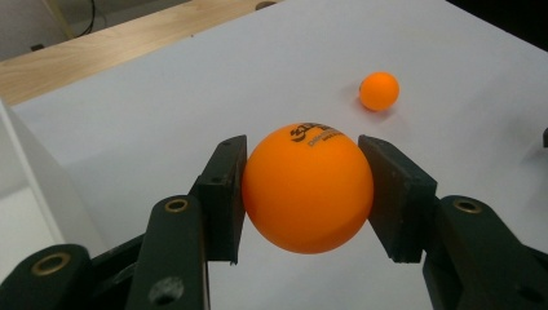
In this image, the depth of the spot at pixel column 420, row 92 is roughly 13 inches.
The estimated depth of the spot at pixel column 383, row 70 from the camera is 14 inches.
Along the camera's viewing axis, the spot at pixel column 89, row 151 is 10 inches out.
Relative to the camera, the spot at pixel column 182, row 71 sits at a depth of 12 inches.
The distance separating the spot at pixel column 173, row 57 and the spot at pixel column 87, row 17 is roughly 56 inches.
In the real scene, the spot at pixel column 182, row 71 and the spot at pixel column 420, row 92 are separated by 11 inches, point to point.
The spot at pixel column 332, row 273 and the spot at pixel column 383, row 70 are 10 inches apart.
